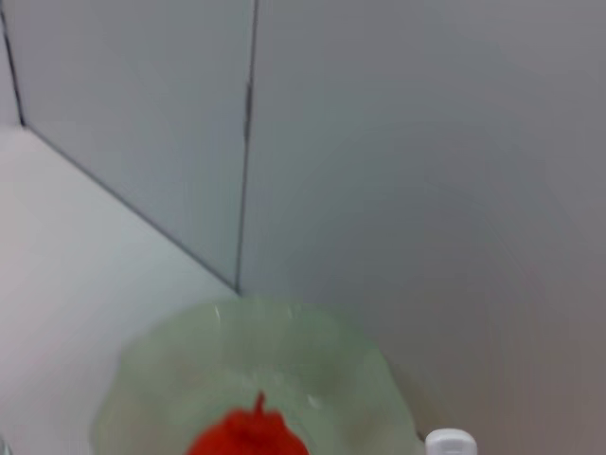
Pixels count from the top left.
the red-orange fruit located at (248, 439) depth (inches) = 14
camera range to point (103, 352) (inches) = 19
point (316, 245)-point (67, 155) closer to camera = point (316, 245)
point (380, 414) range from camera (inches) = 17
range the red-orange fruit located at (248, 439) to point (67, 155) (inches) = 19
